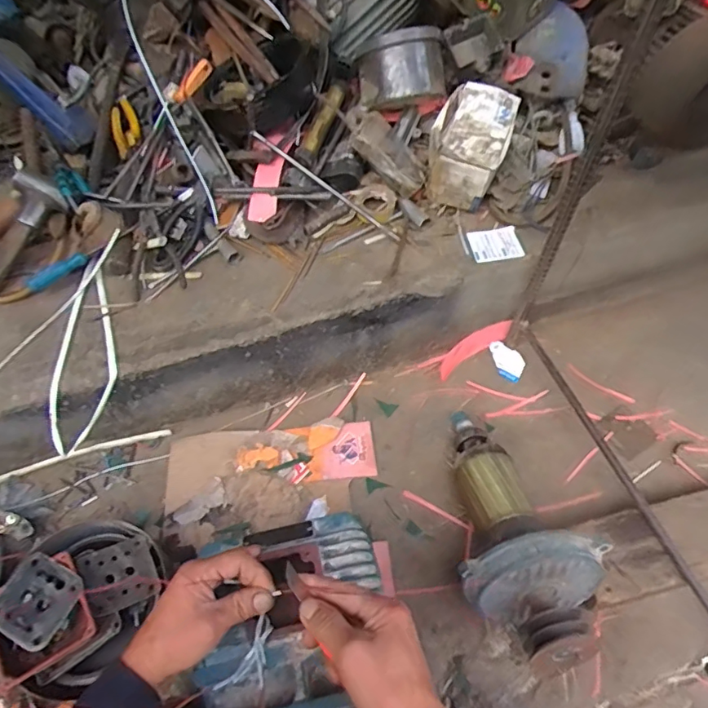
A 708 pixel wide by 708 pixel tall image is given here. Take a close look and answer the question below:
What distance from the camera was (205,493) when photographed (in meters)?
0.78

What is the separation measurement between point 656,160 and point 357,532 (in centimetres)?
81.6

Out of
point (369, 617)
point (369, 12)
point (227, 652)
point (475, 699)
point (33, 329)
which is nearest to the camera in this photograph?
point (369, 617)

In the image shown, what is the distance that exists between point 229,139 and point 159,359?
0.47 metres

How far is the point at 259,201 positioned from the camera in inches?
32.39

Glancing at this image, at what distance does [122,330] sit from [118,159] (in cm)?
38.9

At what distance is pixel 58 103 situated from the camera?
0.98 metres

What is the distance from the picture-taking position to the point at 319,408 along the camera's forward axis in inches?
34.78

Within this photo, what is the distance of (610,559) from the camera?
65.9 centimetres

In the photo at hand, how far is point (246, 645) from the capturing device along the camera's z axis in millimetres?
508

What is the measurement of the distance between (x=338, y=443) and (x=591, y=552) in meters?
0.38

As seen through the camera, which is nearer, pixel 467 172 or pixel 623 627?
pixel 623 627

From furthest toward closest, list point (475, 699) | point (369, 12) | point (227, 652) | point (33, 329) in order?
point (369, 12) → point (33, 329) → point (475, 699) → point (227, 652)

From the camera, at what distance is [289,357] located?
0.81 m

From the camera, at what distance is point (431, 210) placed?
0.87 meters

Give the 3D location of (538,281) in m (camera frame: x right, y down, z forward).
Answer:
(0.277, -0.108, 0.799)

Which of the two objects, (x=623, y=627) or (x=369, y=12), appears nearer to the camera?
(x=623, y=627)

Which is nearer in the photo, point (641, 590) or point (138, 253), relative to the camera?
point (641, 590)

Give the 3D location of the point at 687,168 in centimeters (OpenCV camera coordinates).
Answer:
(56.5, -31.5, 91.9)

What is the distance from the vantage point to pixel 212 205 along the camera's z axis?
0.85m

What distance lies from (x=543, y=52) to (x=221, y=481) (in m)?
0.87

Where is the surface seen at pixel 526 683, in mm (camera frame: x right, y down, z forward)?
(209, 401, 639)

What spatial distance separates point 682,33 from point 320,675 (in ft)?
3.32
